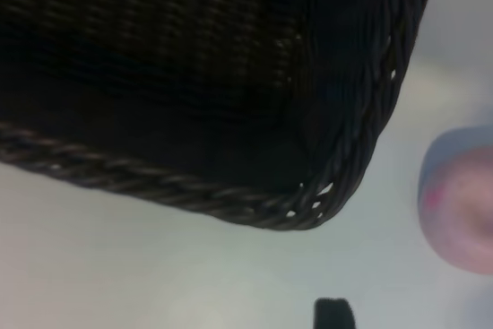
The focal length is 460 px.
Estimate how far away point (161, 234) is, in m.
0.220
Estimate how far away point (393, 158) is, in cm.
21.6
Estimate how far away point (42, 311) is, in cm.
22.3
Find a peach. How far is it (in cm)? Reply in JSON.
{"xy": [486, 209], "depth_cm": 19.1}
